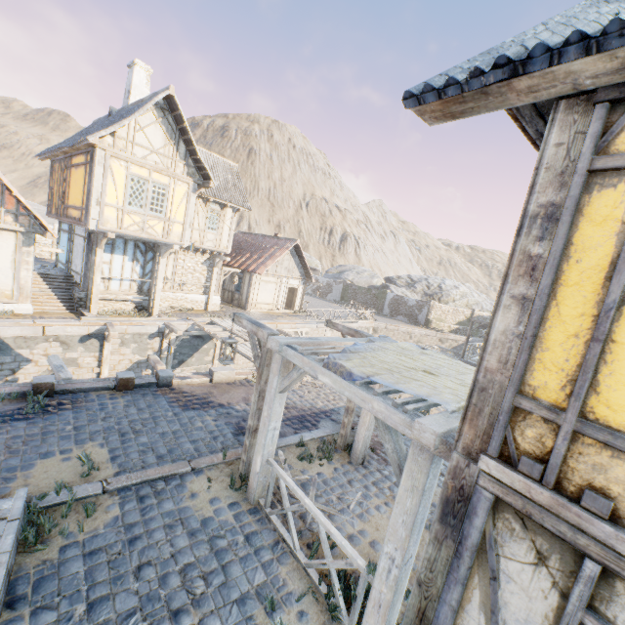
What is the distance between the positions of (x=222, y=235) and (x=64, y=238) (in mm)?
8263

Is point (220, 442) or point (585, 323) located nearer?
point (585, 323)

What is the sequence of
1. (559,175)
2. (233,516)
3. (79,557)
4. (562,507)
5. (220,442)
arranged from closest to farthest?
(562,507) → (559,175) → (79,557) → (233,516) → (220,442)

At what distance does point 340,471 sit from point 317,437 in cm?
126

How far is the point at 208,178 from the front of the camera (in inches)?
577

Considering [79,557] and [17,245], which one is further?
[17,245]

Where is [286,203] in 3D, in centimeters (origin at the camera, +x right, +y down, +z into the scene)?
(-655, -2755, 7906)

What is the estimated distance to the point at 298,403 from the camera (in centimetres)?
988

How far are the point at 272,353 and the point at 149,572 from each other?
343cm

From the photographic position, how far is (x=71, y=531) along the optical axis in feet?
14.4

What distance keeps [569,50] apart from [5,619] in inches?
275

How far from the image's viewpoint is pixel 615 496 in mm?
2006

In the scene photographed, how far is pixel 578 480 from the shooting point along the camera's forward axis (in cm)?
215

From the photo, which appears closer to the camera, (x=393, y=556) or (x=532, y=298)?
(x=532, y=298)

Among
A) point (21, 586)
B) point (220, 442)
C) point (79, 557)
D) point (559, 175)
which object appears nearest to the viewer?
point (559, 175)

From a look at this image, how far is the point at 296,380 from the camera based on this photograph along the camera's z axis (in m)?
4.99

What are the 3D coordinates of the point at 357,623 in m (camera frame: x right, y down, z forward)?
(0.56, 3.86, 3.88)

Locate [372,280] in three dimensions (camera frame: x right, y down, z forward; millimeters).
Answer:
(8739, -4618, 45469)

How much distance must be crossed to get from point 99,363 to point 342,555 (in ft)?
43.6

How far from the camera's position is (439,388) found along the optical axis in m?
4.00

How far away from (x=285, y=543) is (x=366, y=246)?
253 feet

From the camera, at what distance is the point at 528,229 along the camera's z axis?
2469mm

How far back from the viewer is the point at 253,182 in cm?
7881
